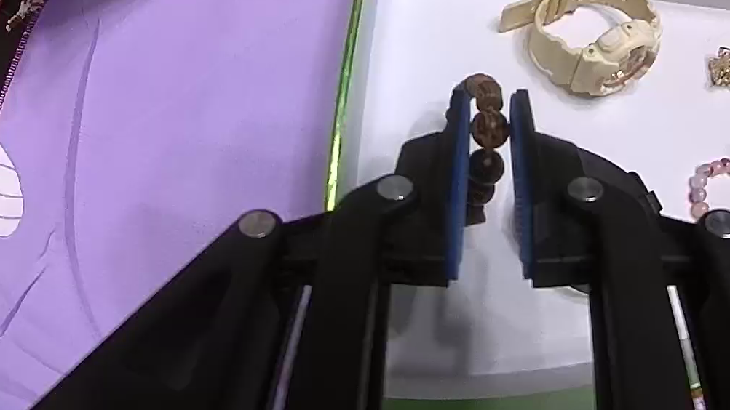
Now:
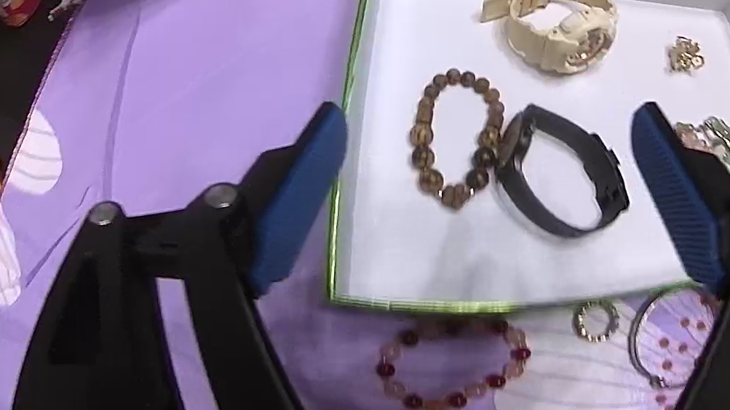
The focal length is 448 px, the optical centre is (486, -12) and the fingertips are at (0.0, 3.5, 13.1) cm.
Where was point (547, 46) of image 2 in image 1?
[581, 66]
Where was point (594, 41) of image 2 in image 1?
[634, 59]
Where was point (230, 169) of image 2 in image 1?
[207, 204]
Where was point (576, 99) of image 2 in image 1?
[609, 126]
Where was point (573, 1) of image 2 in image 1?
[605, 5]
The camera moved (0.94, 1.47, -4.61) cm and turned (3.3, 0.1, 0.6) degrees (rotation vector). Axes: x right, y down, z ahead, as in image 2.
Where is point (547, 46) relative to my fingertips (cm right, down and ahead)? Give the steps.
Match in image 1: (581, 66)
Lens distortion: small
Without the rotation = (581, 66) rotated by (-3.3, -0.1, -0.6) degrees = (582, 92)
Disparity in y = 92 - 46 = 46 px
Pixels from centre = 92 - (-12) = 104 px
Depth = (focal length * move down - pixels from centre * move ahead) / disparity = (448 * 1.47 - 104 * (-4.61)) / 46 = (658.56 - (-479.44)) / 46 = 1138 / 46 = 24.7 cm
Right of the camera = (x - centre x) * depth / focal length = (547 - 486) * 24.7 / 448 = 3.4 cm
Down from the camera = (y - centre y) * depth / focal length = (46 - (-12)) * 24.7 / 448 = 3.2 cm
Offset = (right, down, depth) - fingertips = (3.4, 3.2, 24.7) - (0.0, 3.5, 13.1) = (3.4, -0.3, 11.6) cm
Between the fingers? no
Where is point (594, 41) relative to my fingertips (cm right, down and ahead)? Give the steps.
Match in image 1: (634, 59)
Lens distortion: too large to triangulate
Depth ~ 25.0 cm
Right of the camera = (x - centre x) * depth / focal length = (594 - 486) * 25.0 / 448 = 6.0 cm
Down from the camera = (y - centre y) * depth / focal length = (41 - (-12)) * 25.0 / 448 = 3.0 cm
Offset = (right, down, depth) - fingertips = (6.0, 3.0, 25.0) - (0.0, 3.5, 13.1) = (6.0, -0.5, 11.9) cm
Between the fingers? no
